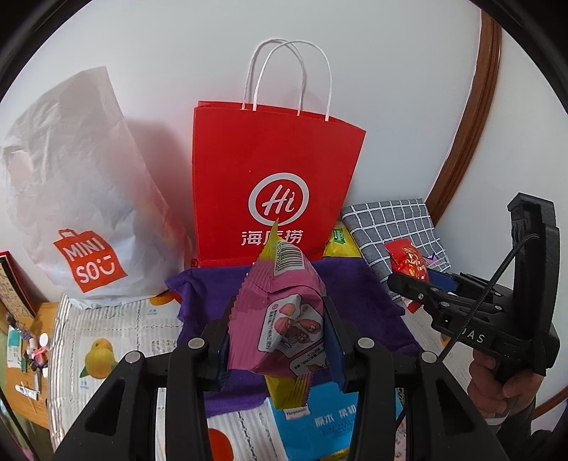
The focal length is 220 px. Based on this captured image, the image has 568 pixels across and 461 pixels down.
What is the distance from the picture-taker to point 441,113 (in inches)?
14.59

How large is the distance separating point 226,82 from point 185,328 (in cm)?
33.5

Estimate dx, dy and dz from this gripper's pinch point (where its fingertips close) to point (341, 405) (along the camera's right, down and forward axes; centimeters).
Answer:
(6.6, 13.4, 4.9)

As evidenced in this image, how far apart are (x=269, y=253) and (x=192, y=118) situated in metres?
0.264

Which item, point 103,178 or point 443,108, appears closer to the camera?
point 103,178

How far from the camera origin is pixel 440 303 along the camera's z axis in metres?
0.114

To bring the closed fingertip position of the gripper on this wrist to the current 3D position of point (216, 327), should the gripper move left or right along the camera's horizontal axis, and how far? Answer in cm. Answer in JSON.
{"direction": "left", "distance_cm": 2.6}

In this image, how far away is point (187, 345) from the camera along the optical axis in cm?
7.0

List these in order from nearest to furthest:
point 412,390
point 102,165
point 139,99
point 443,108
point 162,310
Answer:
point 412,390
point 102,165
point 139,99
point 162,310
point 443,108

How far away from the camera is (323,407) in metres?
0.177

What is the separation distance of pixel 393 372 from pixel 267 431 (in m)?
0.230

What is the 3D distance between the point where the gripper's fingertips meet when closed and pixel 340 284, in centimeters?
28.8

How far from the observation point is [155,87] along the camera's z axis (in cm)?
20.5

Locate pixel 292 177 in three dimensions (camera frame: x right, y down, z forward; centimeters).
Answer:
(1.6, -8.8, 26.9)

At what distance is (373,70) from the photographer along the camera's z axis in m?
0.273

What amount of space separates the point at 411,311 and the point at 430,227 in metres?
0.518

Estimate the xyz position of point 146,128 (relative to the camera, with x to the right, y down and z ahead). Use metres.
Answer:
(-0.196, -0.173, 0.241)

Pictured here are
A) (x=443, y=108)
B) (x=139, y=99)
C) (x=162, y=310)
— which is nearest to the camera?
(x=139, y=99)

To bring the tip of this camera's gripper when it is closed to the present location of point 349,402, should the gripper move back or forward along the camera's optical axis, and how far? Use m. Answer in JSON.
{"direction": "forward", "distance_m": 0.053}

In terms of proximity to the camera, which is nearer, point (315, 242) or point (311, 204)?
point (311, 204)

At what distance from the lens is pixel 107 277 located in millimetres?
219

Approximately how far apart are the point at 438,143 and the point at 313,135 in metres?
0.481

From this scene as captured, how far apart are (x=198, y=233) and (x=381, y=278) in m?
0.331

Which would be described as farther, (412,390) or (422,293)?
(422,293)

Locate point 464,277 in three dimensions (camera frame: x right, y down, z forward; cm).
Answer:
(19.9, 3.3, 17.0)

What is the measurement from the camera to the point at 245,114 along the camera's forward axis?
7.83 inches

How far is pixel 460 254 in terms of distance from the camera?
0.526m
